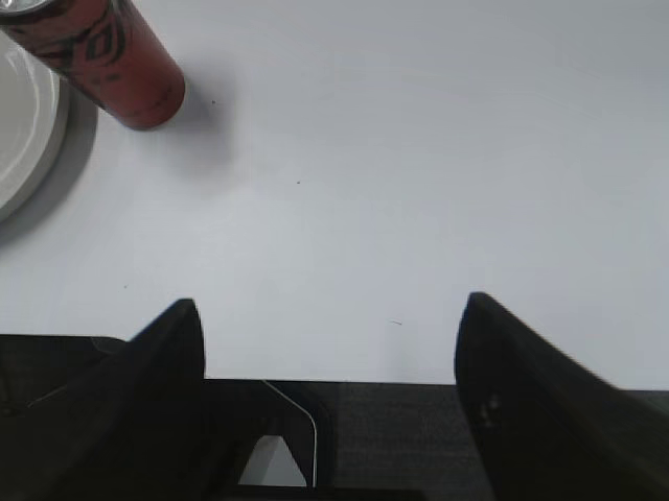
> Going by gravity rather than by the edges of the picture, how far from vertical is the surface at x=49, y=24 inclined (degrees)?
1
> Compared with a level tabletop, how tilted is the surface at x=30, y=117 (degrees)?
6
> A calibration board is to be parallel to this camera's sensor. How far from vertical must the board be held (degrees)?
82
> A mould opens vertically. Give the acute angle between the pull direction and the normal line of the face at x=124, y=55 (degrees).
87
